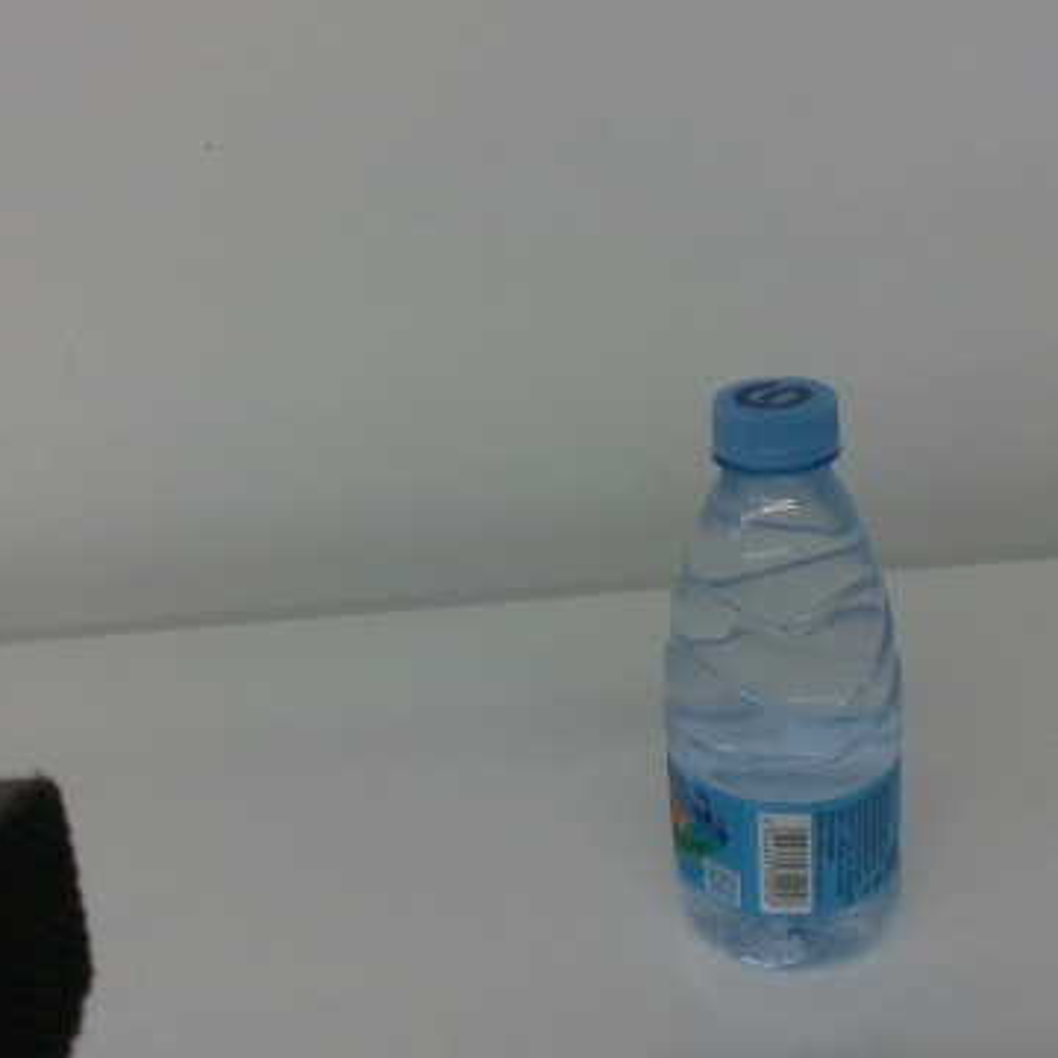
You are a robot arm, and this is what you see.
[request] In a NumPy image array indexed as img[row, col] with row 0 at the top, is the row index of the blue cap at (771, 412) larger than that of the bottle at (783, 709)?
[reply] no
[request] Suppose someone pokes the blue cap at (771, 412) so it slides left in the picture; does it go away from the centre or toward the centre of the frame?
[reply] toward the centre
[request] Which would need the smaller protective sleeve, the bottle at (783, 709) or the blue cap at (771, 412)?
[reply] the blue cap
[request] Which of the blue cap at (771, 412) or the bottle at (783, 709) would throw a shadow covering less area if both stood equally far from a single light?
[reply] the blue cap
